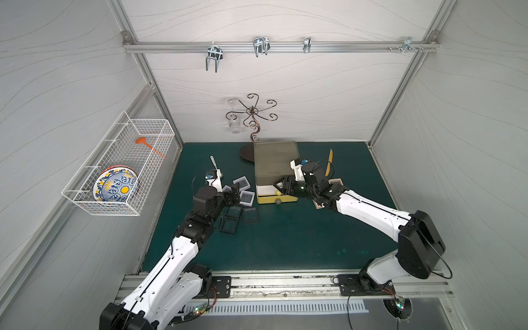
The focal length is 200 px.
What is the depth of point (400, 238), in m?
0.440
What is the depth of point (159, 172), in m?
0.710
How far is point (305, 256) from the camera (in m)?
0.835
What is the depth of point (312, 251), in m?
0.834
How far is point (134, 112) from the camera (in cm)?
80.1
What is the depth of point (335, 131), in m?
1.206
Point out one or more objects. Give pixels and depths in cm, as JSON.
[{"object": "clear glass cup", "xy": [235, 128], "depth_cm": 105.5}, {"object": "metal hook small", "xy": [306, 47], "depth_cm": 79.3}, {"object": "orange plastic spoon", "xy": [142, 140], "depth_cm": 79.8}, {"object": "blue yellow patterned plate", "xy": [118, 184], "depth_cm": 63.9}, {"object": "metal hook", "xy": [407, 44], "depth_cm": 77.9}, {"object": "white wire basket", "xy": [121, 177], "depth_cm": 63.6}]
